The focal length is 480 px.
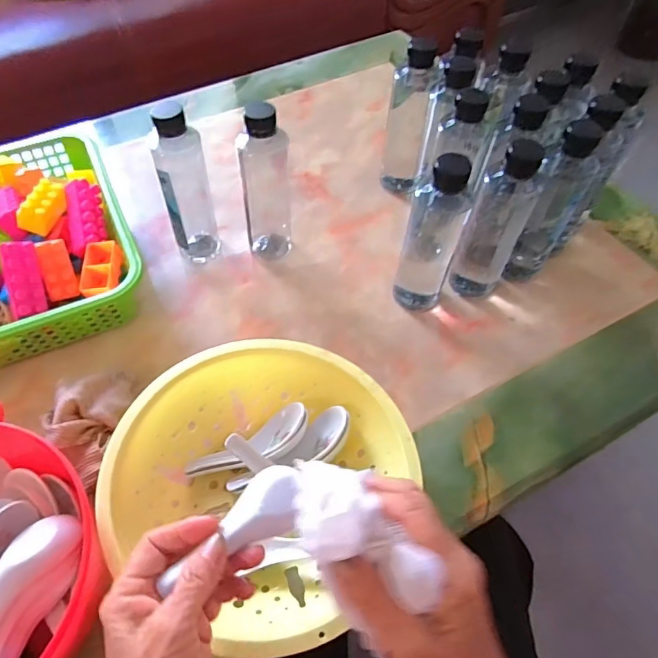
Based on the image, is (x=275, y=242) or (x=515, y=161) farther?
(x=275, y=242)

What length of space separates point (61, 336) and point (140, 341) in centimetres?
7.8

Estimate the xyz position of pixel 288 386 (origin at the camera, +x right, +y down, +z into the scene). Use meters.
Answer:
(-0.040, 0.056, 0.460)

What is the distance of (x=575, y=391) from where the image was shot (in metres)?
0.499

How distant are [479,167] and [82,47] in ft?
3.211

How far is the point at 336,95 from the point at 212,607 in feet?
2.508

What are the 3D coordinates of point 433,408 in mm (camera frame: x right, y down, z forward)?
(104, 82, 484)

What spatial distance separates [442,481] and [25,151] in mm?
624

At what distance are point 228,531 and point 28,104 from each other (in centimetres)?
116.0

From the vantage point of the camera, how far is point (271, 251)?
0.604 metres

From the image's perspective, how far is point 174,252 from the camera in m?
0.596

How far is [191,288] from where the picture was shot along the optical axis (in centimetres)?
56.3

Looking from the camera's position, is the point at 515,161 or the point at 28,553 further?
the point at 515,161

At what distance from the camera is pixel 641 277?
0.581 m

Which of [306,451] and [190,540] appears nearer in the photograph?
[190,540]

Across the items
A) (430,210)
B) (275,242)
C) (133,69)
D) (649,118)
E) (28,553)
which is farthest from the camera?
(649,118)

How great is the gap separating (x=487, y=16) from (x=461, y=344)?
1417 mm

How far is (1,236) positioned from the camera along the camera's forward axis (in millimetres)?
498

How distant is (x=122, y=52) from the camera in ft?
3.541

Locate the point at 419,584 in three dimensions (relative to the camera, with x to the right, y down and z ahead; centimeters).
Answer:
(4.3, 12.4, 22.4)

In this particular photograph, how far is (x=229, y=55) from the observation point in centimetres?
112.1

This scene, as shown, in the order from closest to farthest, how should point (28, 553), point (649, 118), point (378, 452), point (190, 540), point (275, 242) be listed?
point (190, 540)
point (28, 553)
point (378, 452)
point (275, 242)
point (649, 118)

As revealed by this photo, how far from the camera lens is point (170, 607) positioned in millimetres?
245
